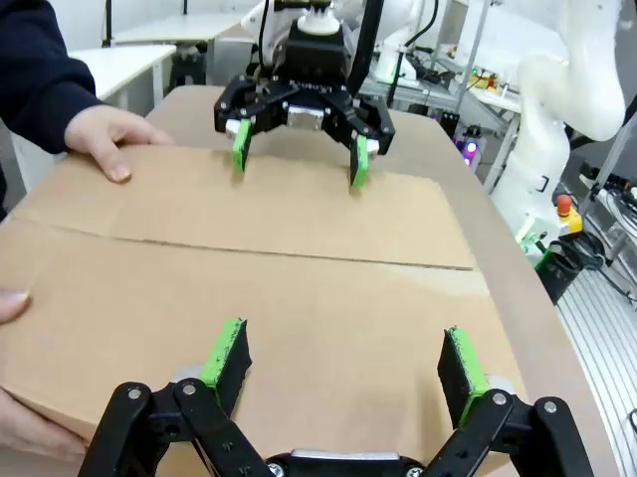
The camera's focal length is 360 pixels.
1. I'd like to know how much farther the point at (565,99) is than the box located at (248,287) from where the camera is. Answer in a sentence.
The point at (565,99) is 26.9 cm farther back.
2. Estimate the extra distance from the camera to the point at (106,74) compared with the point at (248,276). Answer in a sentence.
The point at (106,74) is 60.0 cm farther back.
3. Which one is closer to the lens, the point at (387,336) or the point at (259,221), in this image? Answer in a sentence.
The point at (387,336) is closer.
4. Would the point at (441,54) be more than 100 cm from the camera in this shot? Reply YES or NO.
YES
5. Estimate the distance that separates the point at (106,74) and the box located at (248,287). Tell me briefly.
Around 95.8 cm, point to point.
6. how far away is the point at (283,421) from the camera in this shot
Answer in a sentence.
The camera is 14.1 cm from the point at (283,421).
7. what is distance between the point at (387,336) and the point at (283,421)
Tell me briefly.
Estimated: 7.2 cm.
8. What's the as-the-crow-flies distance from the point at (248,276) to the point at (441,54)? Tell me briefly.
Straight line: 214.4 cm.
